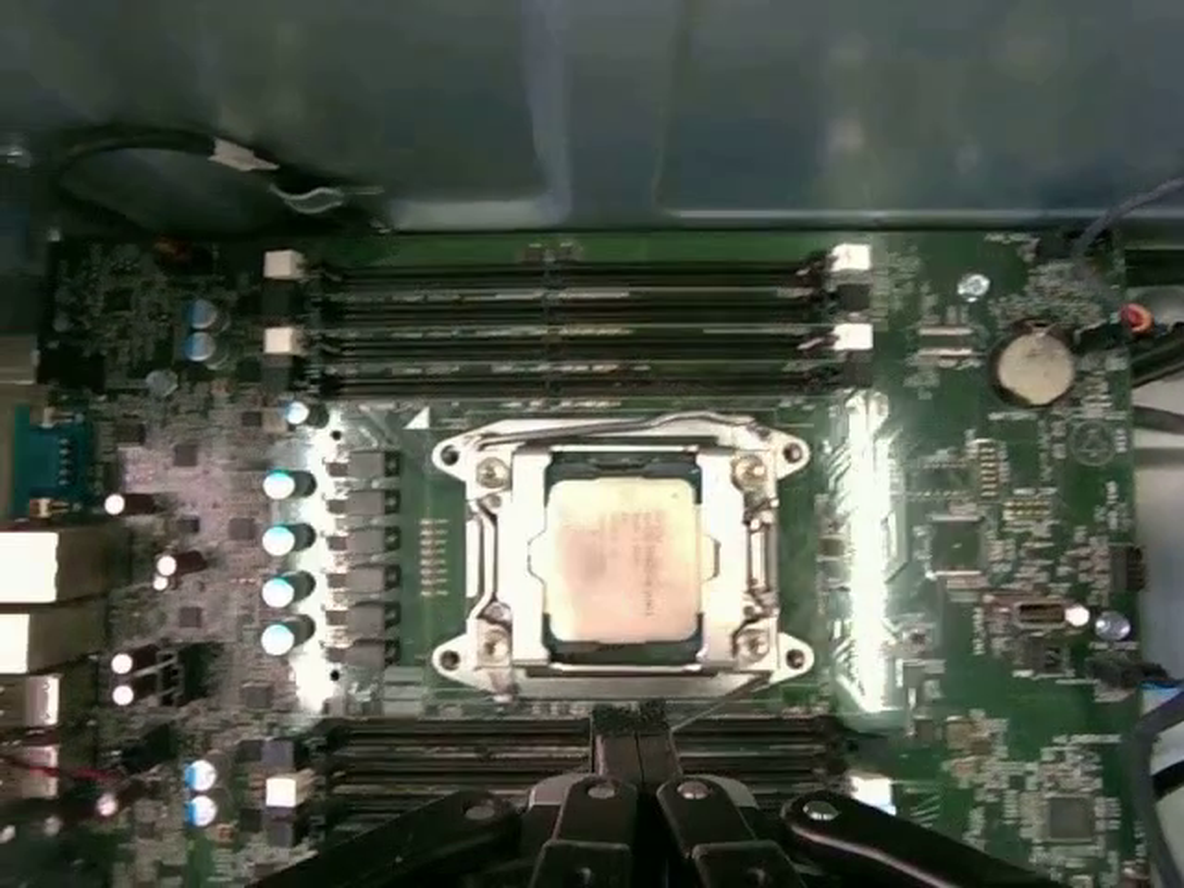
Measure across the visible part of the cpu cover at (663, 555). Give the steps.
Physical span ≈ 8.3 cm
Endpoints: (466, 557), (776, 554)
Span in the image = √((776 - 466)² + (557 - 554)²) = 310 px
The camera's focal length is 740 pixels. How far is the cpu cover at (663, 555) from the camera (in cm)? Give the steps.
Distance from the camera = focal length × physical span / span in the image = 740 × 8.3 / 310 = 19.8 cm
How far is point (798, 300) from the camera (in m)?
0.20
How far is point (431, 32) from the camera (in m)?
0.12
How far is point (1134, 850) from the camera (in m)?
0.20
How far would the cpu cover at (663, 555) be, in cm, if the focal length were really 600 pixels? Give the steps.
Distance from the camera = focal length × physical span / span in the image = 600 × 8.3 / 310 = 16.1 cm
